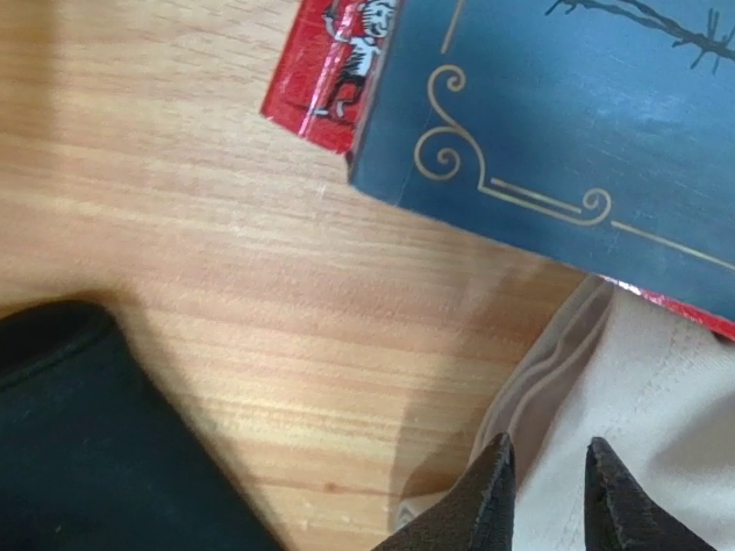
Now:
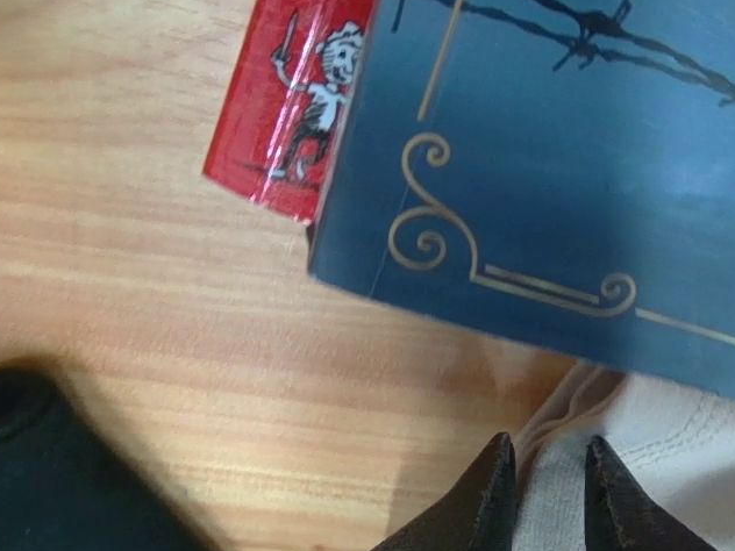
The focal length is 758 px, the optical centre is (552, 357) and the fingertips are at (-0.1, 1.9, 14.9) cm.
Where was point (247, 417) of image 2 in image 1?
[274, 353]
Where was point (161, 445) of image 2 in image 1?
[197, 379]
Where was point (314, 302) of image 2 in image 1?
[339, 243]
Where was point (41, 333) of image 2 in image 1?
[102, 268]
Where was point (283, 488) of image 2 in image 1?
[302, 424]
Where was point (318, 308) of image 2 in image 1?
[342, 248]
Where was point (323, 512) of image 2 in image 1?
[337, 448]
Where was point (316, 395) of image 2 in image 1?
[336, 332]
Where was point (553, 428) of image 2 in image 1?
[544, 372]
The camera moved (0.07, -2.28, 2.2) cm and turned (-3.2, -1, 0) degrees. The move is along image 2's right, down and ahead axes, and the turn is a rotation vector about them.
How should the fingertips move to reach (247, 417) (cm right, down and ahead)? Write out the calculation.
Same point in image 1: (274, 353)
Lens distortion: small
Corrected for the turn = (274, 353) rotated by (3.2, 1, 0) degrees = (288, 311)
Parallax in y = 311 - 417 = -106 px
Pixels from centre = 311 - 357 = -46 px
Depth = (focal length * move down - pixels from centre * move ahead) / parallax = (758 * (-2.28) - (-46) * 2.2) / (-106) = (-1728.24 - (-101.2)) / (-106) = -1627.04 / (-106) = 15.3 cm
Right of the camera = (x - centre x) * depth / focal length = (247 - 552) * 15.3 / 758 = -6.2 cm
Down from the camera = (y - centre y) * depth / focal length = (417 - 357) * 15.3 / 758 = 1.2 cm
Offset = (right, down, depth) - fingertips = (-6.2, 1.2, 15.3) - (-0.1, 1.9, 14.9) = (-6.1, -0.7, 0.4) cm
Would closing now pinch that exact spot? no
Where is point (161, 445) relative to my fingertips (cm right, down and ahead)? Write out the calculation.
Same point in image 1: (197, 379)
Lens distortion: small
Corrected for the turn = (197, 379) rotated by (3.2, 1, 0) degrees = (213, 337)
Parallax in y = 337 - 445 = -108 px
Pixels from centre = 337 - 357 = -20 px
Depth = (focal length * move down - pixels from centre * move ahead) / parallax = (758 * (-2.28) - (-20) * 2.2) / (-108) = (-1728.24 - (-44)) / (-108) = -1684.24 / (-108) = 15.6 cm
Right of the camera = (x - centre x) * depth / focal length = (161 - 552) * 15.6 / 758 = -8.0 cm
Down from the camera = (y - centre y) * depth / focal length = (445 - 357) * 15.6 / 758 = 1.8 cm
Offset = (right, down, depth) - fingertips = (-8.0, 1.8, 15.6) - (-0.1, 1.9, 14.9) = (-7.9, -0.1, 0.7) cm
Would closing now pinch that exact spot? no
